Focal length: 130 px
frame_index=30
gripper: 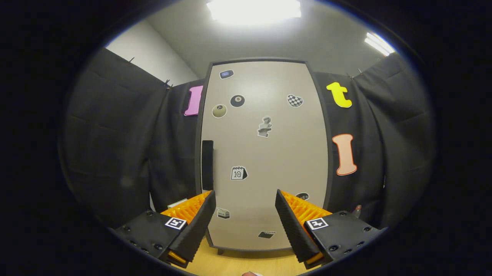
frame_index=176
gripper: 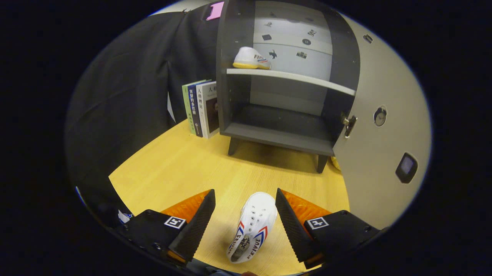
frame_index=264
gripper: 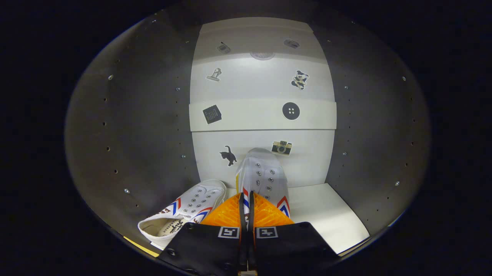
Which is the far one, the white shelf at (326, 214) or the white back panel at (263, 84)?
My answer is the white back panel.
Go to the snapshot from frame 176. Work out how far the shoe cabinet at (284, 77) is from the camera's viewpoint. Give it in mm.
It's 230 mm away.
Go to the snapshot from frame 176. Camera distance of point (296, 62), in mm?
It's 393 mm away.
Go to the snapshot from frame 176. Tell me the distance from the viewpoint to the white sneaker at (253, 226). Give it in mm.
The white sneaker at (253, 226) sits about 184 mm away.
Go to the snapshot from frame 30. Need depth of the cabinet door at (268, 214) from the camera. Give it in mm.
About 292 mm from the camera.
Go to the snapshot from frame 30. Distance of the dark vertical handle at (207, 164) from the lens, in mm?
Around 301 mm.
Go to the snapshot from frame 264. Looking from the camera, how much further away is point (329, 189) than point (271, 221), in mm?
Looks like 154 mm.
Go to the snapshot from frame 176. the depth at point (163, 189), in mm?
Approximately 266 mm.
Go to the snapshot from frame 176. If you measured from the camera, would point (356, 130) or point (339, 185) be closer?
It looks like point (356, 130) is nearer.
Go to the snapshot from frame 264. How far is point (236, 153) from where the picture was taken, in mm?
It's 276 mm away.
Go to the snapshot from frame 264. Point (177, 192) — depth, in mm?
Roughly 191 mm from the viewpoint.
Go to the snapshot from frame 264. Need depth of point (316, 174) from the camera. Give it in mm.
Estimated at 278 mm.
